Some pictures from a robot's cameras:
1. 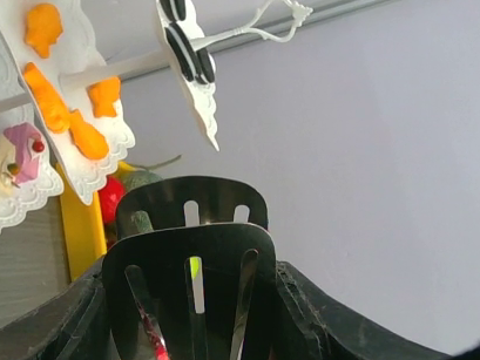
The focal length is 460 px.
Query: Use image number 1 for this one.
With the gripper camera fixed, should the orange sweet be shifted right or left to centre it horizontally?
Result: right
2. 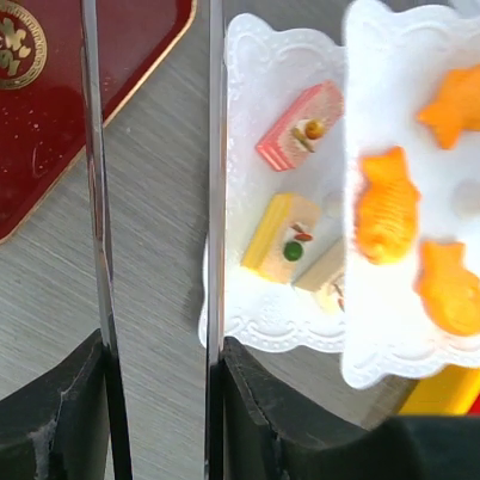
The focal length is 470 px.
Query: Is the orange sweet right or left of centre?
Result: right
